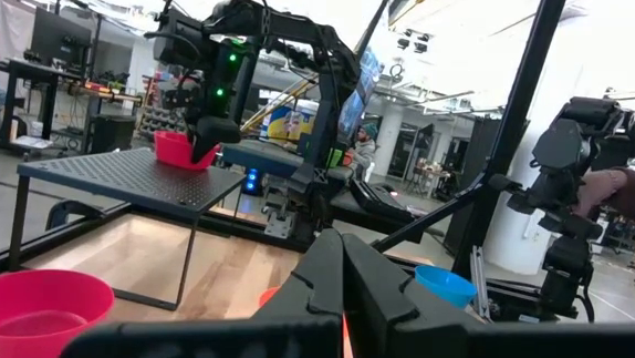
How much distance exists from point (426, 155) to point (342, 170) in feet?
11.67

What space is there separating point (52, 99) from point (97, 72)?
0.97m

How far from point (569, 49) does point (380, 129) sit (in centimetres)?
203.6

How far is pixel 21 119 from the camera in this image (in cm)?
366.4

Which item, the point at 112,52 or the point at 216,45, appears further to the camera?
the point at 112,52

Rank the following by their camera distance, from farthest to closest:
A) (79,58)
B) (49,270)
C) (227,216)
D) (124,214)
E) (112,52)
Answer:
(112,52), (79,58), (227,216), (124,214), (49,270)

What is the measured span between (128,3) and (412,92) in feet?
12.29

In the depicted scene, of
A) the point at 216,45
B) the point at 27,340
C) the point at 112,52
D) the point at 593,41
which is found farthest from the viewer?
the point at 112,52

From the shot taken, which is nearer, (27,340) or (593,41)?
(27,340)

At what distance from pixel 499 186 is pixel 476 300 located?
0.791 feet

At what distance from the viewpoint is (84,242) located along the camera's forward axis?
21.05 inches

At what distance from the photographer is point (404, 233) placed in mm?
767

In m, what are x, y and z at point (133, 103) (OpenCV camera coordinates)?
(-2.249, -0.917, 4.331)

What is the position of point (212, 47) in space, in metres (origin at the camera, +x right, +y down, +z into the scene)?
(-0.160, -0.201, 0.548)

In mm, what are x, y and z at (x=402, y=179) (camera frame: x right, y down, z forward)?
(1047, 2, 4462)

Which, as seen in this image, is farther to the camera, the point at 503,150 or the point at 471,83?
the point at 471,83

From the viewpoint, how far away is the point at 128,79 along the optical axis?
4.57 meters

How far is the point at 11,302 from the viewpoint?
0.35 m

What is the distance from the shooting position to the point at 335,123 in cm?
74.5

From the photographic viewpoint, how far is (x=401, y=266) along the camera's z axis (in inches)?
30.52

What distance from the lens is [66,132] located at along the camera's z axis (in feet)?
12.88

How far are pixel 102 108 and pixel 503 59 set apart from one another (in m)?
4.87

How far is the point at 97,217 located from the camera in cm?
60.3
